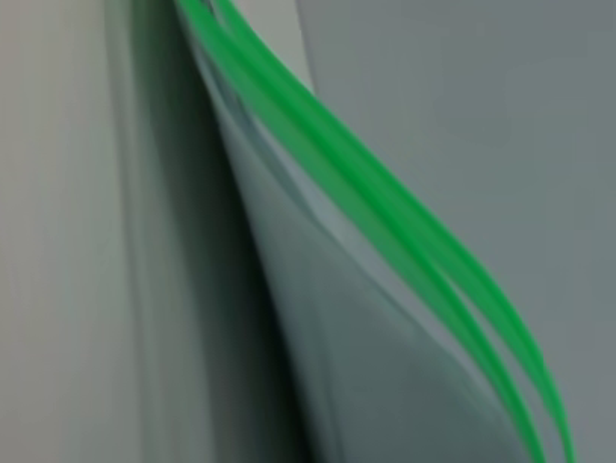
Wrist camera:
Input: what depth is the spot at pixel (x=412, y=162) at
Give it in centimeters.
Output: 49.1 centimeters
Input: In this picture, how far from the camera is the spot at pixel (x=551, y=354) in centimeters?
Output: 43.7 centimeters
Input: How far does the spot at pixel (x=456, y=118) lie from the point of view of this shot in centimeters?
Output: 49.4 centimeters
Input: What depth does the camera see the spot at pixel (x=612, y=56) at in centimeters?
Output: 48.5 centimeters
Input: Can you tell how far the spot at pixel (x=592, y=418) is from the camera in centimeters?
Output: 42.2 centimeters
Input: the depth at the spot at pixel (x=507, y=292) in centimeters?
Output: 45.3 centimeters
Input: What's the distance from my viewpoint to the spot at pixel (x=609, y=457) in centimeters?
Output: 41.4 centimeters
